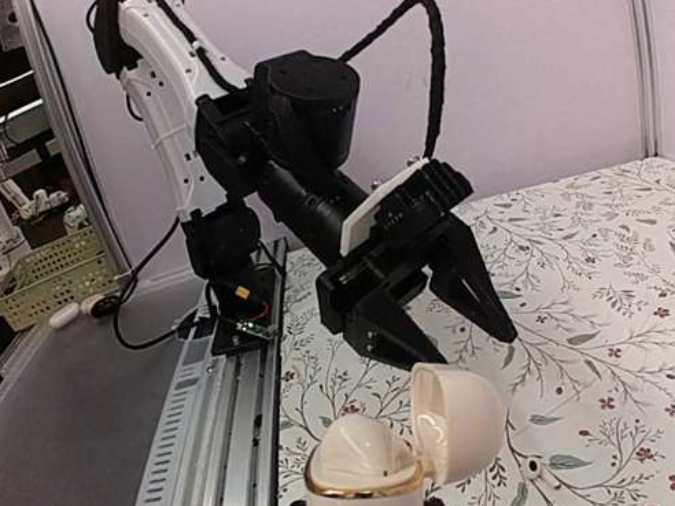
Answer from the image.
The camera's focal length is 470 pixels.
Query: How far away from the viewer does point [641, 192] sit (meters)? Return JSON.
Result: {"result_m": 0.608}
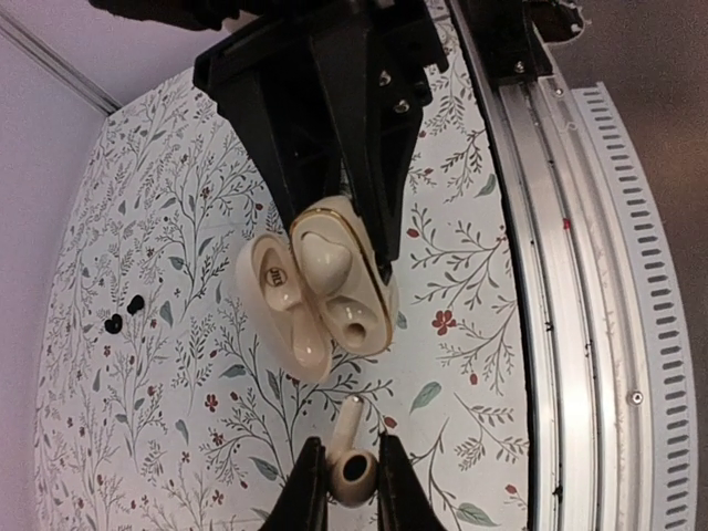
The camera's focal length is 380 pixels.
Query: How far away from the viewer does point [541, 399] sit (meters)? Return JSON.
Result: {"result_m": 0.231}
